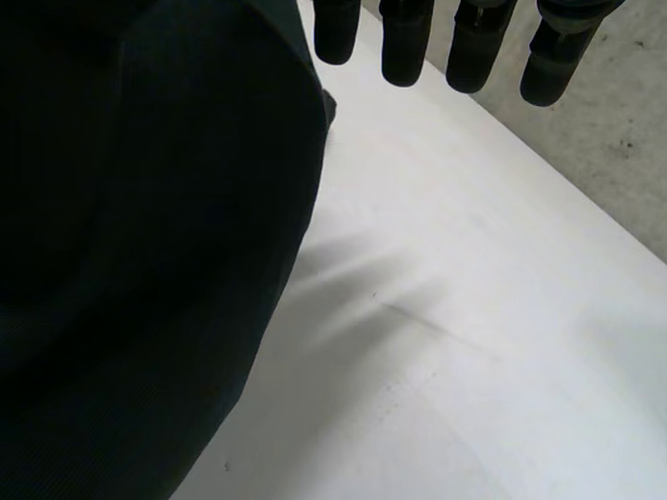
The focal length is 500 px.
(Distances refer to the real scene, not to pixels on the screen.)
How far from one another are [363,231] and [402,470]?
14.5 centimetres

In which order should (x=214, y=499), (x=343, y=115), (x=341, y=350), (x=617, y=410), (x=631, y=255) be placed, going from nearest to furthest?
(x=214, y=499)
(x=341, y=350)
(x=617, y=410)
(x=343, y=115)
(x=631, y=255)

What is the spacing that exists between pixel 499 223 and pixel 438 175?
65 millimetres

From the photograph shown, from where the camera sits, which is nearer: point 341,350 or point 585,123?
point 341,350

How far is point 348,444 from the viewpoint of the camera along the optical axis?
0.186 meters

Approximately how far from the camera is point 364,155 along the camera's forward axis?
375 millimetres

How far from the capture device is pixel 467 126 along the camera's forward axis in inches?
23.14

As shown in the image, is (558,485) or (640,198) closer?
(558,485)

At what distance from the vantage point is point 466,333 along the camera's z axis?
10.94 inches

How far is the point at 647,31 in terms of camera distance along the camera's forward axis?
0.593 metres

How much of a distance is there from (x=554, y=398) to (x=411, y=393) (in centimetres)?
10.7

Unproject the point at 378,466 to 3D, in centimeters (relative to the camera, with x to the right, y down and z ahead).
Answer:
(1.7, 8.2, 18.5)

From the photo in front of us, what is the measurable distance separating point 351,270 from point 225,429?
0.397ft

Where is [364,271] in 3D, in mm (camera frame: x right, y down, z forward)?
(17, 12, 270)

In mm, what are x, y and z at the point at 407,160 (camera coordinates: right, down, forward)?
(61, -74, 411)

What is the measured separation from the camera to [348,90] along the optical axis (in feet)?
1.507

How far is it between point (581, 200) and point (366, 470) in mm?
562

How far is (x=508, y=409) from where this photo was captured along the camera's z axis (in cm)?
25.1

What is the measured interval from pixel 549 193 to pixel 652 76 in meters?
0.194

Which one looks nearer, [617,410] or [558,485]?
[558,485]

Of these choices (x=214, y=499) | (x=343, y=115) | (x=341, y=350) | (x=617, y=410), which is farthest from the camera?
(x=343, y=115)

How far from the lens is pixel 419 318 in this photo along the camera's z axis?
266mm

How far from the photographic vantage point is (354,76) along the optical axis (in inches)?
19.69
